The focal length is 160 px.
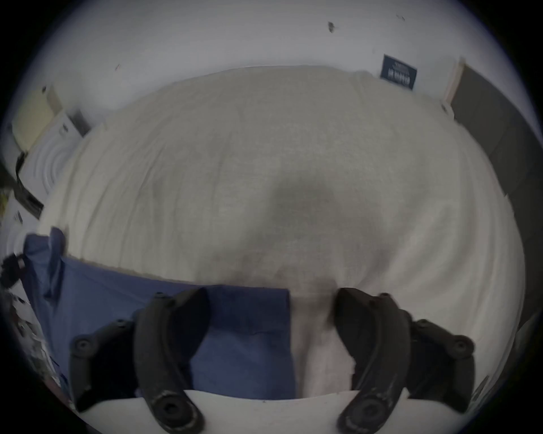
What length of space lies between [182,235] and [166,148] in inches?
5.56

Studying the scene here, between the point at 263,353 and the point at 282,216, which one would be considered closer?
the point at 263,353

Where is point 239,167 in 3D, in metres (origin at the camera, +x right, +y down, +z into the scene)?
(-0.030, -0.047, 0.147)

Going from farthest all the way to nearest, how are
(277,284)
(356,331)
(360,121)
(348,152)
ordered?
(360,121) > (348,152) > (277,284) > (356,331)

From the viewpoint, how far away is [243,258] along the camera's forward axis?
0.109 metres

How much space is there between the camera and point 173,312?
61 mm

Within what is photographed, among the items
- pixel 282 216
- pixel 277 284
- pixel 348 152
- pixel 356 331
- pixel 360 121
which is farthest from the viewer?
pixel 360 121

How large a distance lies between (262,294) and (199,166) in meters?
0.136

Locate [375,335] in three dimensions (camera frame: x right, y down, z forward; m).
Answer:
(0.046, 0.052, 0.048)

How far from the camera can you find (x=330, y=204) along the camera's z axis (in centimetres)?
12.4

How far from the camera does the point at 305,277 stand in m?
0.101

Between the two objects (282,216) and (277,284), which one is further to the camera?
(282,216)

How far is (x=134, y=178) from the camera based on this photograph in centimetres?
15.5

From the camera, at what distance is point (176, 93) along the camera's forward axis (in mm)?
309

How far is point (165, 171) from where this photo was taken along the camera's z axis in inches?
6.08

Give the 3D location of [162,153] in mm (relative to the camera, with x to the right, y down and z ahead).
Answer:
(-144, -84, 171)

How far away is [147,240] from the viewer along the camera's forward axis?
118mm

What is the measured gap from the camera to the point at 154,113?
25.8cm

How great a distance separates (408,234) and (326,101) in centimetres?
22.8

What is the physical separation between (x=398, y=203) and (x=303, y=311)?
12.5 cm

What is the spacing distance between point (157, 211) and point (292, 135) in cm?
16.3

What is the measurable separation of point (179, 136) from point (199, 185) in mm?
116

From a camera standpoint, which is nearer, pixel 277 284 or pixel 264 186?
pixel 277 284
